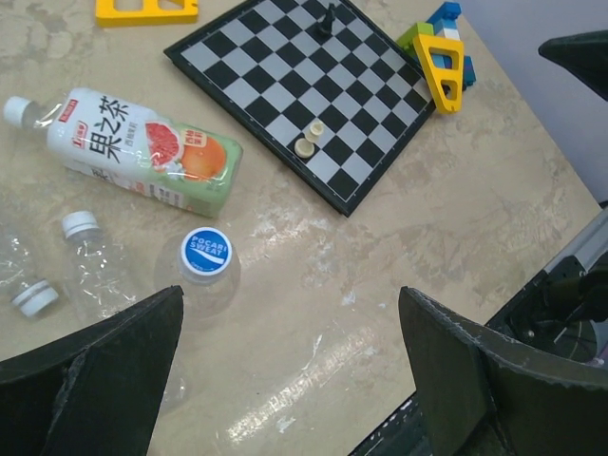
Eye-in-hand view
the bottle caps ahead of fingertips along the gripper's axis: 164 millimetres.
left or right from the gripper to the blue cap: Left.
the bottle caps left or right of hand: Left.
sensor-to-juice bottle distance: 354 millimetres.
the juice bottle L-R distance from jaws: 152 millimetres left.
